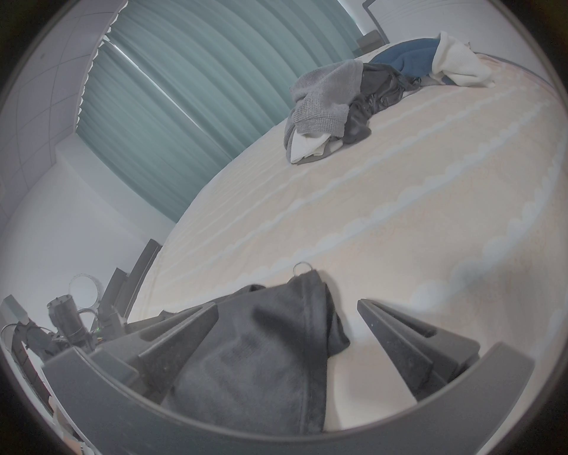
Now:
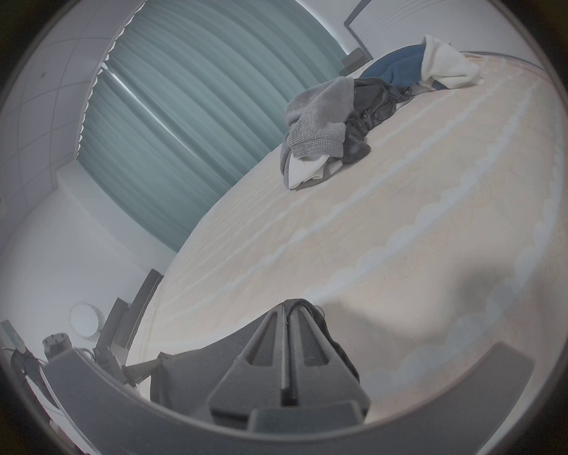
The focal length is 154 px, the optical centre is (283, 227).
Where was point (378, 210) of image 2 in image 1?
[368, 188]
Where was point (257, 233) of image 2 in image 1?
[257, 202]
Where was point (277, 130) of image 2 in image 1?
[284, 105]
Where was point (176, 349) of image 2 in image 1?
[177, 308]
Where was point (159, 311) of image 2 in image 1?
[159, 277]
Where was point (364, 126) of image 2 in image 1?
[368, 110]
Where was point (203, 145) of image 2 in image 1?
[206, 114]
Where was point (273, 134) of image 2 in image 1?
[280, 109]
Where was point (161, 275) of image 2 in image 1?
[160, 245]
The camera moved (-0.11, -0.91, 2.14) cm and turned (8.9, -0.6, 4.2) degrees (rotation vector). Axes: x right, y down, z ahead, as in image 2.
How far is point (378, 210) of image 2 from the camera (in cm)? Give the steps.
Match in image 1: (368, 188)
Lens distortion: too large to triangulate
Depth by eye ≈ 12.8 cm
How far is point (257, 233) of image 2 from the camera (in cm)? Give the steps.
Match in image 1: (257, 202)
Lens distortion: small
Corrected for the turn = (257, 202) rotated by (-8.9, 0.6, -4.2) degrees = (258, 228)
Disparity in y = 228 - 233 = -5 px, too small to triangulate
Depth by eye ≈ 27.7 cm
